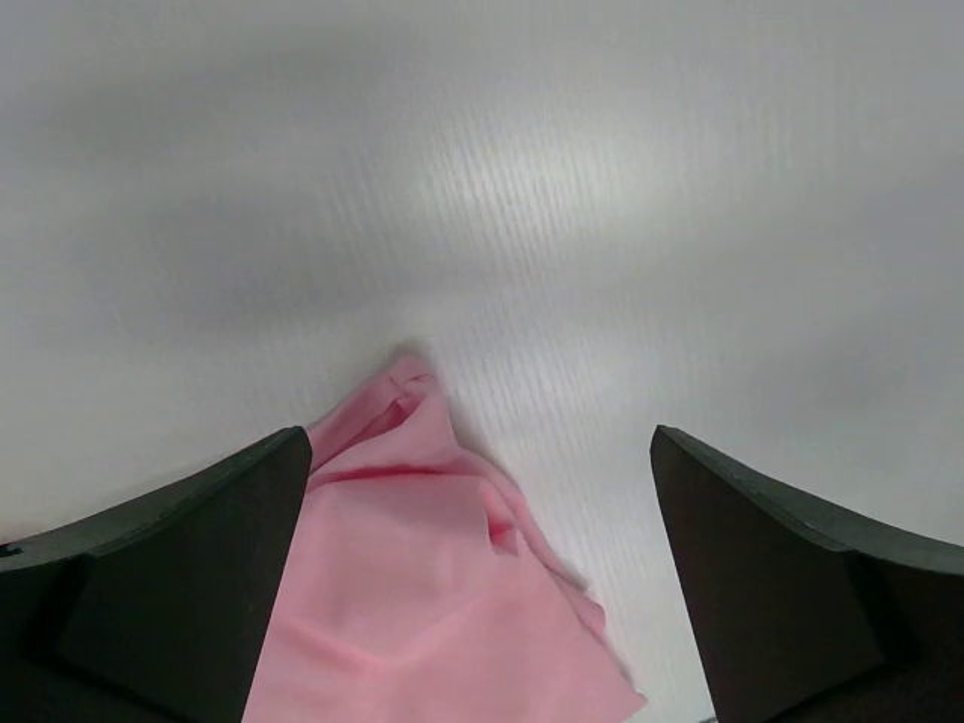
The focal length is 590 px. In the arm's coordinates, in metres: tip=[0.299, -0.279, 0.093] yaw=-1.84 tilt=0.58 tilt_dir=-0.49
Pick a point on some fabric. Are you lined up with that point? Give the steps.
Fabric: at (427, 609)
Where the gripper would land: (450, 342)
Error right in the image ≈ -0.014 m
Error up in the image ≈ -0.115 m
Image right, in the arm's axes = (cos(yaw), sin(yaw)) = (cos(-1.84), sin(-1.84)) = (-0.266, -0.964)
Image up, in the arm's axes = (-sin(yaw), cos(yaw)) = (0.964, -0.266)
Move = error right × image right + error up × image up = -0.014 × (-0.266, -0.964) + (-0.115) × (0.964, -0.266) = (-0.107, 0.044) m
Target = tip + move = (0.299, -0.279) + (-0.107, 0.044) = (0.192, -0.235) m
Distance to move = √((-0.107)² + 0.044²) = 0.116 m
Lined up (within 0.02 m)? 0.116 ≥ 0.02, so no
